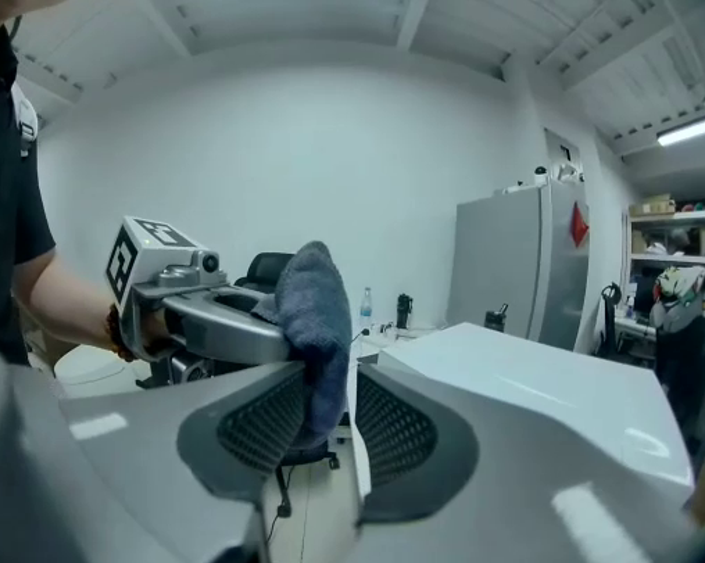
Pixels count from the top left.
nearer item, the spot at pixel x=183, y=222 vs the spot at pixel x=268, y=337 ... spot at pixel x=268, y=337
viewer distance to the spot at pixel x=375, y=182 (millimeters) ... 1135
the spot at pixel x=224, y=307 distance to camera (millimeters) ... 144
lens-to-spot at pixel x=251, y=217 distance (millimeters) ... 1095
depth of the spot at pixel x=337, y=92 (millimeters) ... 1019
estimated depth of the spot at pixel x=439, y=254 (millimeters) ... 1232
